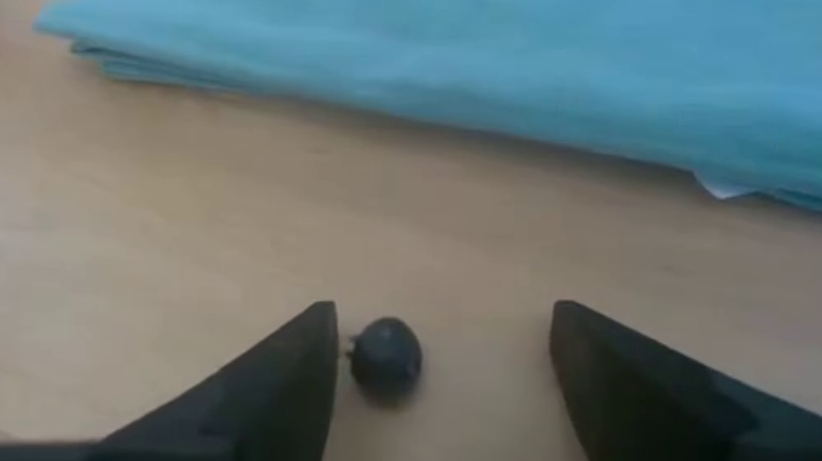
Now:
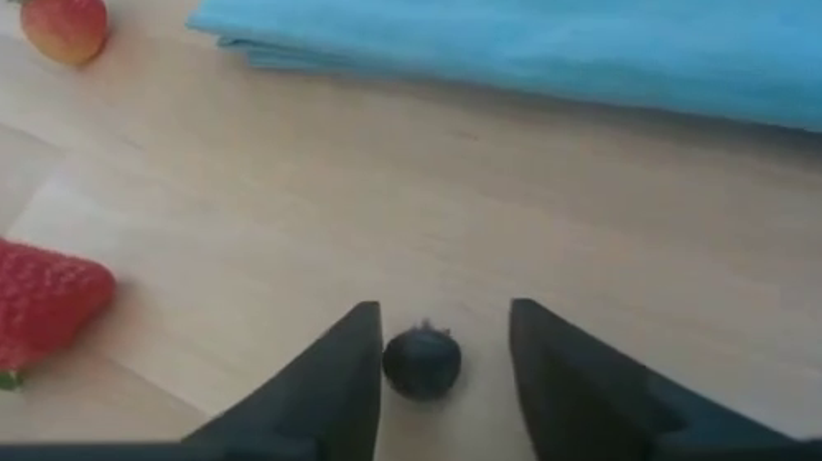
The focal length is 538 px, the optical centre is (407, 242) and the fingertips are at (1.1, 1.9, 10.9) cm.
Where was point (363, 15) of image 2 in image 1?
[225, 31]
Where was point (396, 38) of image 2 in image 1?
[258, 55]
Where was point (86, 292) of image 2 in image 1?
out of view
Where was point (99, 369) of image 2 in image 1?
out of view
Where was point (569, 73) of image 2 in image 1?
[420, 96]
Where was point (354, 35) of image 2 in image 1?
[218, 50]
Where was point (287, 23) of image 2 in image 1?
[148, 34]
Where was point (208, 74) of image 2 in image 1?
[56, 82]
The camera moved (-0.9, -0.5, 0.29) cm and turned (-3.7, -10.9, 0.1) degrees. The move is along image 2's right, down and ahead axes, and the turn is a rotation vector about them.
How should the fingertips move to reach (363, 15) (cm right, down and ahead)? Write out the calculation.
In image 1: (225, 31)
Lens distortion: small
With the camera's turn undone = (225, 31) rotated by (3.7, 10.9, -0.1) degrees = (330, 1)
Disparity in x = 330 − 363 = -33 px
Pixels from centre = 330 − 407 = -77 px
Depth = (focal length × move right − pixels from centre × move ahead) / disparity = (538 × (-0.9) − (-77) × 0.29) / (-33) = (-484.2 − (-22.33)) / (-33) = -461.87 / (-33) = 14.0 cm
Right of the camera = (x − centre x) × depth / focal length = (363 − 407) × 14.0 / 538 = -1.1 cm
Down from the camera = (y − centre y) × depth / focal length = (15 − 242) × 14.0 / 538 = -5.9 cm
From the fingertips = (right, down, depth) − fingertips = (-1.1, -5.9, 14.0) − (1.1, 1.9, 10.9) = (-2.2, -7.8, 3.1) cm
Between the fingers? no
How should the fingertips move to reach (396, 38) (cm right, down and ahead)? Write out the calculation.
In image 1: (258, 55)
Lens distortion: small
With the camera's turn undone = (258, 55) rotated by (3.7, 10.9, -0.1) degrees = (361, 22)
Disparity in x = 361 − 396 = -35 px
Pixels from centre = 361 − 407 = -46 px
Depth = (focal length × move right − pixels from centre × move ahead) / disparity = (538 × (-0.9) − (-46) × 0.29) / (-35) = (-484.2 − (-13.34)) / (-35) = -470.86 / (-35) = 13.5 cm
Right of the camera = (x − centre x) × depth / focal length = (396 − 407) × 13.5 / 538 = -0.3 cm
Down from the camera = (y − centre y) × depth / focal length = (38 − 242) × 13.5 / 538 = -5.1 cm
From the fingertips = (right, down, depth) − fingertips = (-0.3, -5.1, 13.5) − (1.1, 1.9, 10.9) = (-1.4, -7.0, 2.6) cm
Between the fingers? no
